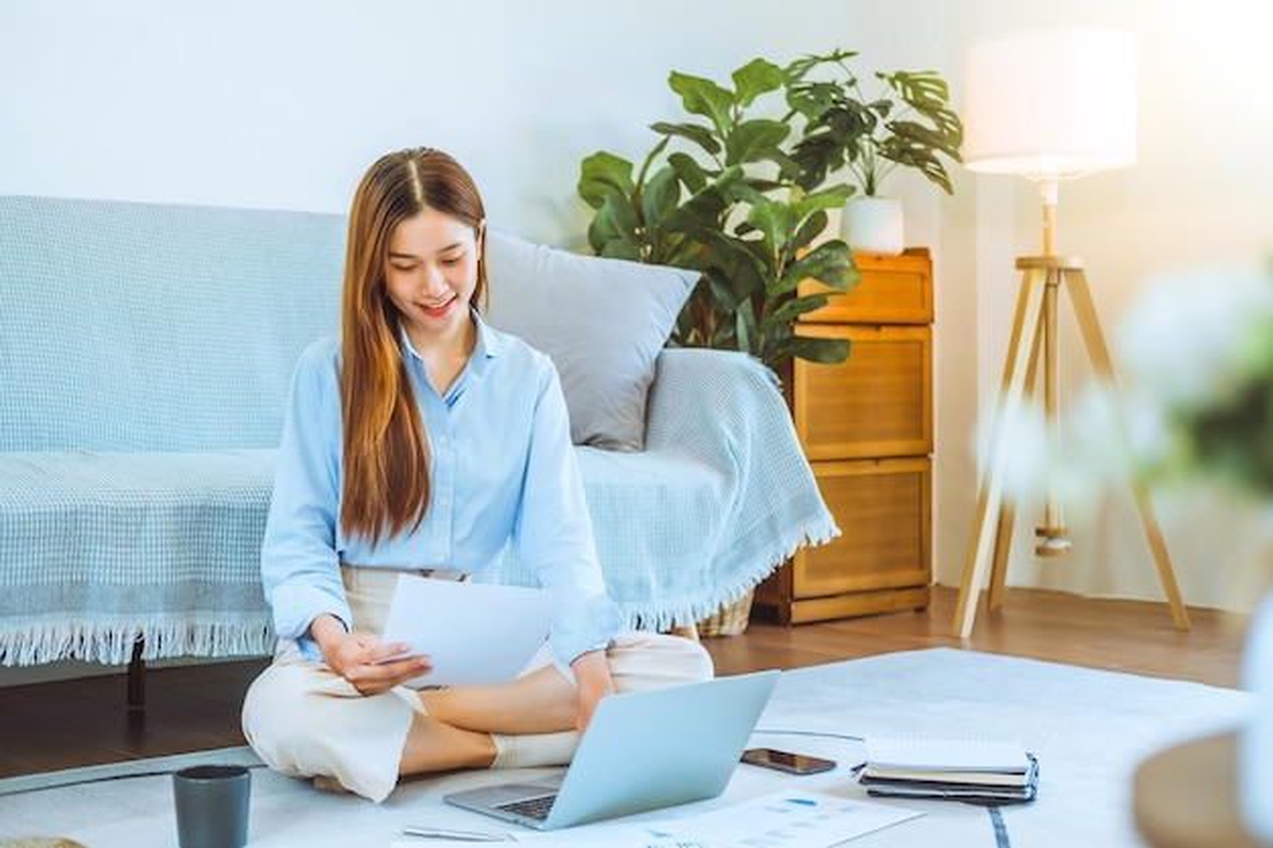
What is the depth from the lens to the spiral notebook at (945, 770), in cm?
191.5
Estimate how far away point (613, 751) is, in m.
1.778
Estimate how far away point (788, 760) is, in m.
2.089
